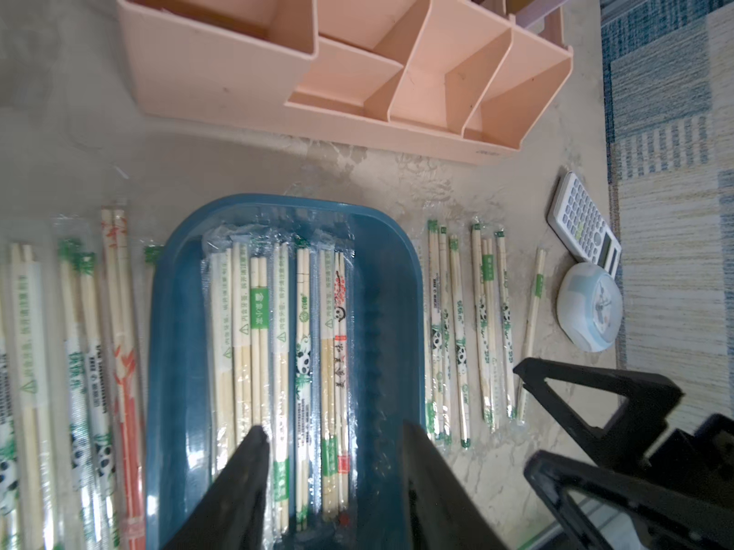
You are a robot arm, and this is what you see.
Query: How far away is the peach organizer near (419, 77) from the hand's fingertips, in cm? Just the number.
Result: 26.4
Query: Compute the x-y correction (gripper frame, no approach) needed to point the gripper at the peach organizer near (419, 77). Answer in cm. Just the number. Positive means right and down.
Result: 6.8, -10.5
